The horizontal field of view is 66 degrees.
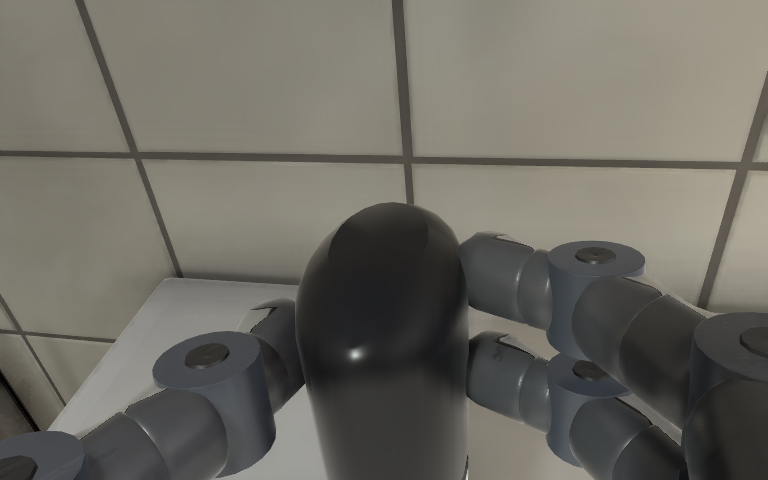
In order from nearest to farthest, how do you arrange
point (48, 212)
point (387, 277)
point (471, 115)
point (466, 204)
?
point (387, 277) < point (471, 115) < point (466, 204) < point (48, 212)

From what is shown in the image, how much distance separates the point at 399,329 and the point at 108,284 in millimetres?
343

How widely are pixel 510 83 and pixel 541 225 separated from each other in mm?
76

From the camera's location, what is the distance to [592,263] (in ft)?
0.33

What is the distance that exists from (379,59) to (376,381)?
197 millimetres

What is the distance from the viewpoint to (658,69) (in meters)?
0.24

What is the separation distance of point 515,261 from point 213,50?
8.59 inches

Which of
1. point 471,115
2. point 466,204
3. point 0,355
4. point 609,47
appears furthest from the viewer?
point 0,355

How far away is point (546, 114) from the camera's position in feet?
0.87

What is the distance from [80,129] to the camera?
0.32 m

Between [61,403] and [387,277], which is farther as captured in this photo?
[61,403]

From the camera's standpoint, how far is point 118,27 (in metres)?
0.28

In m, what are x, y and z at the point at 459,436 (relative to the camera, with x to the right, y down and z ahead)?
(0.016, 0.041, 0.124)

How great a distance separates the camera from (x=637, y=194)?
278mm

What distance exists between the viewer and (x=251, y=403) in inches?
3.95

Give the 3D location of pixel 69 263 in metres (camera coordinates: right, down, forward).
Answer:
(-0.203, 0.015, 0.384)

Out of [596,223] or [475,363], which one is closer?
[475,363]

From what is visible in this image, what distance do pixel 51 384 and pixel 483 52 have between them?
426 millimetres

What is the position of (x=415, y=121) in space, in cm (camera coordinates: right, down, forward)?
(1.5, -5.5, 27.8)

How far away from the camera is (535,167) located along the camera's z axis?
280 millimetres

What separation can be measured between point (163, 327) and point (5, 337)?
0.21 meters

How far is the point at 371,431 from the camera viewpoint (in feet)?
0.34

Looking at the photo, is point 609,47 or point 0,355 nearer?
point 609,47
